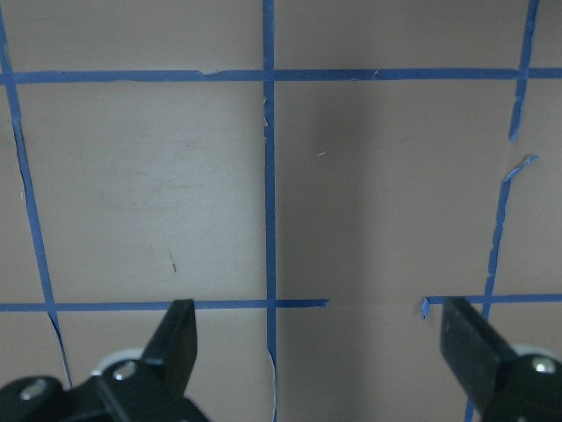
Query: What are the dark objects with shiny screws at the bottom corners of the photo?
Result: The gripper's fingers
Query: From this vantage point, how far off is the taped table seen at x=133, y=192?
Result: 0.405 m.
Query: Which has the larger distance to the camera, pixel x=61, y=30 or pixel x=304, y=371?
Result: Pixel x=304, y=371.
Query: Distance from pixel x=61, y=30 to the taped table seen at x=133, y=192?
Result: 0.156 m.
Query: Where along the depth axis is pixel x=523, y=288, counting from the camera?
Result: 0.451 m.
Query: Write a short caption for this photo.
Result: A robot gripper hovers over a bare, pale surface marked with a grid of blue tape.
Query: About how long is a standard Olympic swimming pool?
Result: A standard Olympic swimming pool is 50 metres long.
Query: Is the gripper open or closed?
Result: Open
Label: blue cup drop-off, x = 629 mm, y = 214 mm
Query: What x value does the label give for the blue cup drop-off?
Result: 629 mm
